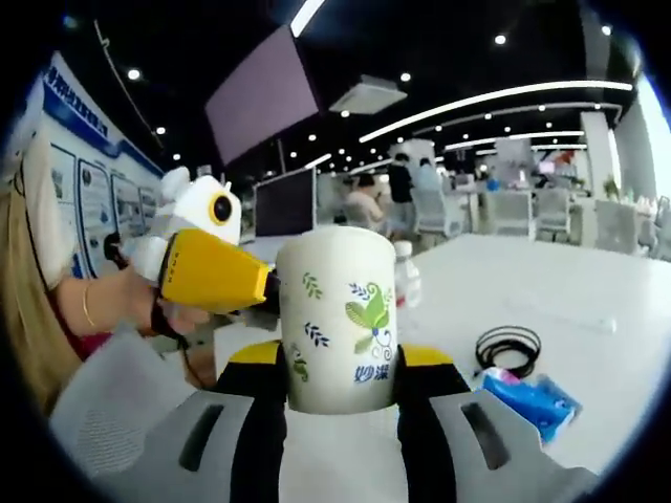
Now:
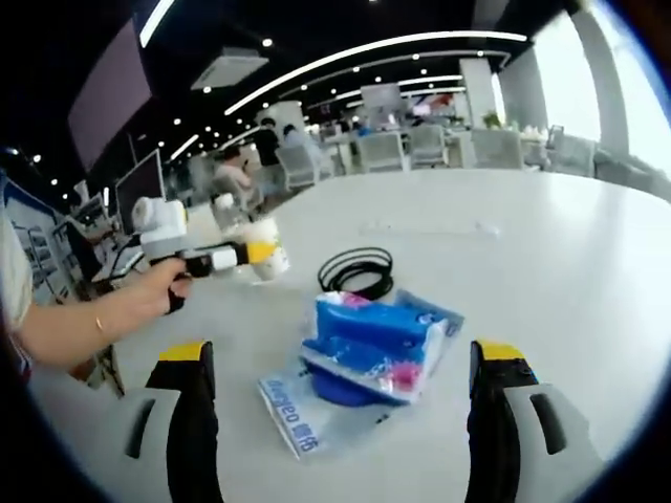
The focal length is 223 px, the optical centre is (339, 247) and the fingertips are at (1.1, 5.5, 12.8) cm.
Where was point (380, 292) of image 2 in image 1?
[525, 373]
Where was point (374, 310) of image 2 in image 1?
[524, 390]
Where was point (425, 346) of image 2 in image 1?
[558, 427]
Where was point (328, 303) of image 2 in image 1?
[493, 378]
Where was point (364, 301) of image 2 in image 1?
[514, 379]
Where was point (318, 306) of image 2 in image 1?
[485, 379]
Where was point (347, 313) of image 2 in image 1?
[509, 391]
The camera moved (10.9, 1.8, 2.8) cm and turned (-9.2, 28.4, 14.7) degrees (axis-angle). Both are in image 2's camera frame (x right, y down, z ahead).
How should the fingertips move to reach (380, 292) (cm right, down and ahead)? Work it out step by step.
In image 1: (525, 373)
Lens distortion: too large to triangulate
Depth ≈ 29.6 cm
Right of the camera ≈ 5.5 cm
Down from the camera ≈ 6.2 cm
Offset = (right, down, depth) - fingertips = (5.5, 6.2, 29.6) - (1.1, 5.5, 12.8) = (4.4, 0.7, 16.8) cm
If I closed now, would that point be between the fingertips? no
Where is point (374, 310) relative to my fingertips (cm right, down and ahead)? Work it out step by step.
In image 1: (524, 390)
Lens distortion: too large to triangulate
Depth ≈ 23.0 cm
Right of the camera ≈ 3.7 cm
Down from the camera ≈ 6.8 cm
Offset = (right, down, depth) - fingertips = (3.7, 6.8, 23.0) - (1.1, 5.5, 12.8) = (2.6, 1.3, 10.2) cm
If I closed now, would that point be between the fingertips? no
